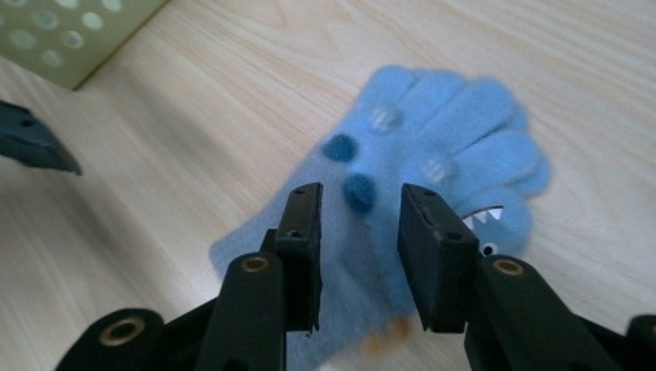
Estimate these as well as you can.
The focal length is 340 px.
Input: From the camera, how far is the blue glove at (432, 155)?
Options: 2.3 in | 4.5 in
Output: 4.5 in
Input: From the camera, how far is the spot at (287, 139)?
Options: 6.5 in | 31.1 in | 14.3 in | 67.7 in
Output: 6.5 in
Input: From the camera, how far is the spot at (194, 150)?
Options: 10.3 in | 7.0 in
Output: 7.0 in
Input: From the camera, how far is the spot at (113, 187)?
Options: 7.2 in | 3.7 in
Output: 7.2 in
